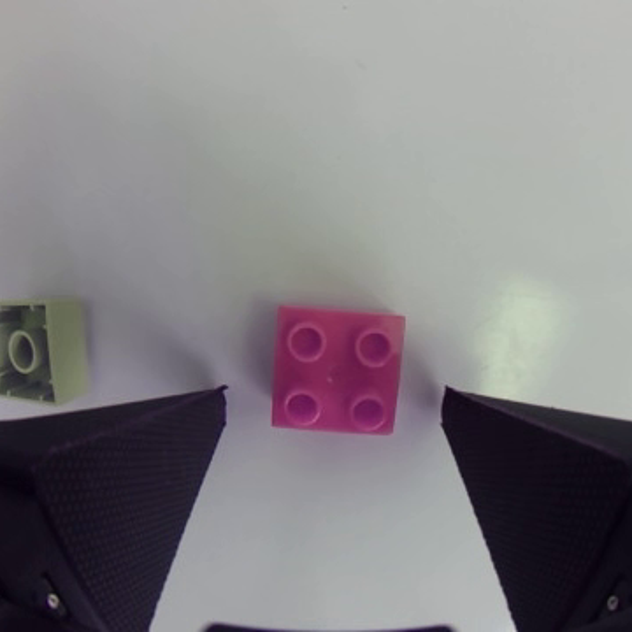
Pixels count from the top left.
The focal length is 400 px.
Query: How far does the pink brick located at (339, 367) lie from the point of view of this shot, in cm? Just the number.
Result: 9.7
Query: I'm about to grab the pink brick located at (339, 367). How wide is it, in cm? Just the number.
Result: 3.1
